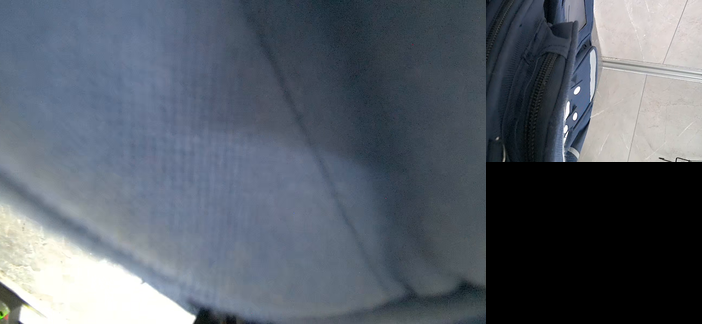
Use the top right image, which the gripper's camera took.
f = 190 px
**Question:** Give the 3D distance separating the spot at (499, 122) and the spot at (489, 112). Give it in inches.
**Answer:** approx. 0.3 inches

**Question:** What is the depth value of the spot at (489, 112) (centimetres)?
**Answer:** approx. 7.4 centimetres

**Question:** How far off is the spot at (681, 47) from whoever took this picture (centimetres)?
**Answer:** approx. 72.8 centimetres

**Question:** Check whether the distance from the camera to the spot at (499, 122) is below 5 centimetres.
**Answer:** no

